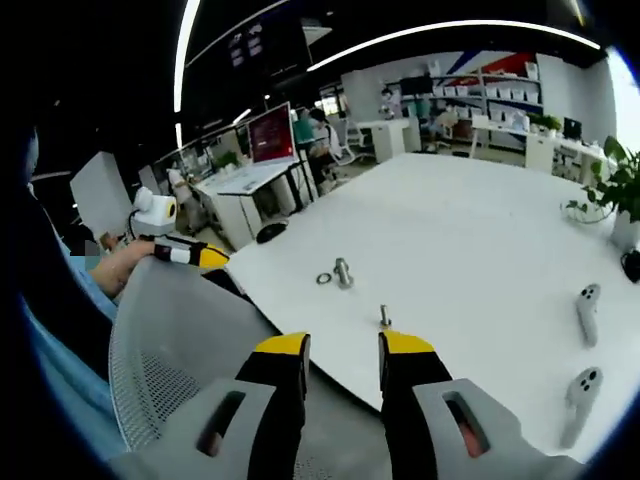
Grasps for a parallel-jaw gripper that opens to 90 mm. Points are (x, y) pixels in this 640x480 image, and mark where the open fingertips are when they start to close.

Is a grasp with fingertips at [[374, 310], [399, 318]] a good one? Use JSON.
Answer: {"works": true}

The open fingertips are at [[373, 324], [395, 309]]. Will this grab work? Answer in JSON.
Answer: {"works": true}

